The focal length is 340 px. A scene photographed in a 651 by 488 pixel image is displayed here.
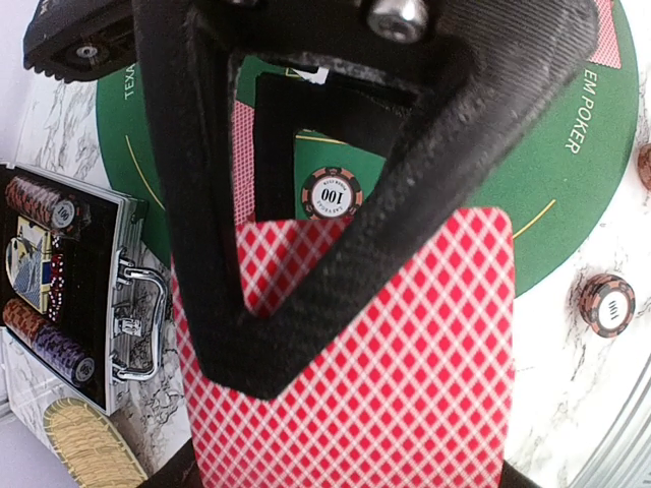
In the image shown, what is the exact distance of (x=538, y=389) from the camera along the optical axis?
8.35 inches

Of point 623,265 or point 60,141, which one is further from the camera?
point 60,141

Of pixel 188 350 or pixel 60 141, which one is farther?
pixel 60 141

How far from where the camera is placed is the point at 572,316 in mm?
203

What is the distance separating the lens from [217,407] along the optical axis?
61 mm

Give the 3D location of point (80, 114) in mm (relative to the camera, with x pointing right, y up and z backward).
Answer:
(-257, 140, -267)

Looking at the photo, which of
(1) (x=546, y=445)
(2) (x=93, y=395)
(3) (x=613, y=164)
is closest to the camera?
(3) (x=613, y=164)

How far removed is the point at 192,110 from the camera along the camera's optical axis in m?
0.04

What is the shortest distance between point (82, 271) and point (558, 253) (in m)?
0.39

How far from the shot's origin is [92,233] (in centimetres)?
25.6

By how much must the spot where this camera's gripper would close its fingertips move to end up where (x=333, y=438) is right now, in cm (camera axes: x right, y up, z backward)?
(-0.1, 1.9, 3.7)

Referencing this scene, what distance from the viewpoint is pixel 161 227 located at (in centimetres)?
25.3

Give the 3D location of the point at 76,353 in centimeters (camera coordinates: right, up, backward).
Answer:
(-24.3, -9.7, -25.4)

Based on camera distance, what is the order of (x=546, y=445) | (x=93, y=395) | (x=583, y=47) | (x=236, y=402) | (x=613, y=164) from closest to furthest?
(x=583, y=47), (x=236, y=402), (x=613, y=164), (x=546, y=445), (x=93, y=395)

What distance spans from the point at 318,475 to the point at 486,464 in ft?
0.10

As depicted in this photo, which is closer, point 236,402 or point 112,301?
point 236,402

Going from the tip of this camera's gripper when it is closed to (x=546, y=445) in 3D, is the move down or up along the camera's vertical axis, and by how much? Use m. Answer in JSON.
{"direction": "down", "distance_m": 0.108}

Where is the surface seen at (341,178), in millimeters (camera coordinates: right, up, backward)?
(6, 47, -221)

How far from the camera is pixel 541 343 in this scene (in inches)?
8.24

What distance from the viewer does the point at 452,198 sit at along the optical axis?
4.2cm

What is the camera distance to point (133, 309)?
0.27 meters

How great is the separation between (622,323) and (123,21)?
0.30 m

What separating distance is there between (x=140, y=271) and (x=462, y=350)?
253 mm

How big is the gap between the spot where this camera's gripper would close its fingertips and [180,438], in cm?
26.8

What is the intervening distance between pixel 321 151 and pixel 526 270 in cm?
16.0

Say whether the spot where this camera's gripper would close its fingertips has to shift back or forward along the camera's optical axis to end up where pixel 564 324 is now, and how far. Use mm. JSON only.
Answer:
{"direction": "forward", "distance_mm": 112}
